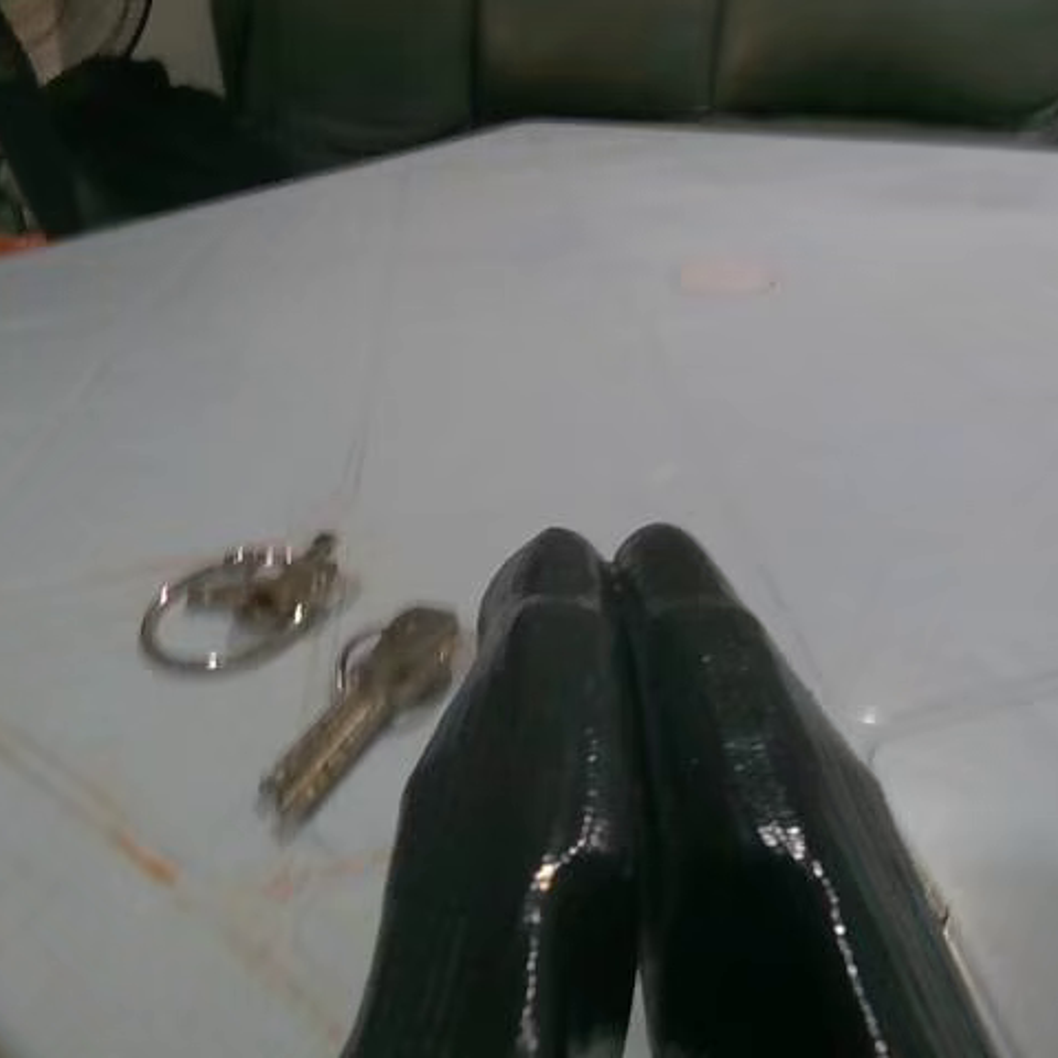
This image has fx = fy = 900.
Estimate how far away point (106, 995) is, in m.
0.14
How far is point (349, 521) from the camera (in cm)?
25.2
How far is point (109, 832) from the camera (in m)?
0.17
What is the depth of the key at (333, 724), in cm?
18.5
